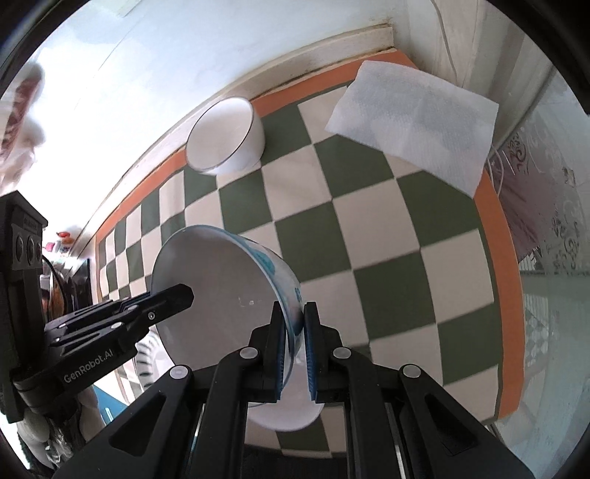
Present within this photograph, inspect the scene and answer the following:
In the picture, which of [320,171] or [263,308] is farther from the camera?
[320,171]

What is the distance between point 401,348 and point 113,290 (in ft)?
1.897

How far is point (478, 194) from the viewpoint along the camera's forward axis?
17.0 centimetres

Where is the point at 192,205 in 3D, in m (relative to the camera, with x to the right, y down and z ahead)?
(-0.152, -0.066, 0.311)

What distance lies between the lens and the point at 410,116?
0.191 metres

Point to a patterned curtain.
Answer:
(545,206)

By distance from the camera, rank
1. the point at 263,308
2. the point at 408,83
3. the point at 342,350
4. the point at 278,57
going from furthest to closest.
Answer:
the point at 278,57 > the point at 408,83 > the point at 263,308 > the point at 342,350

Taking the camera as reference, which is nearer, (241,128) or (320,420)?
(320,420)

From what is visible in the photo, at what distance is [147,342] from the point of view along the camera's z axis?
293 mm

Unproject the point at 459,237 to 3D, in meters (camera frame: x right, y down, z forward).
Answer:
(0.161, -0.012, 0.179)

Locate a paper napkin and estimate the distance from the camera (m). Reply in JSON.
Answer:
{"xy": [416, 122], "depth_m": 0.188}

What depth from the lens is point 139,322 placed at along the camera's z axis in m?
0.113

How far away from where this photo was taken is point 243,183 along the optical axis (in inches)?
10.93

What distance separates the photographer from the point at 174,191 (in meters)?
0.334

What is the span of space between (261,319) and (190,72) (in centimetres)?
32.2

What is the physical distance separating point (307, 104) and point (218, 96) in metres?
0.139

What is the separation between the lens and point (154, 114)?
0.858 feet

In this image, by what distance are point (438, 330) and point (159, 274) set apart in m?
0.247

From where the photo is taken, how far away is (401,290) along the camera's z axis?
19.8 cm
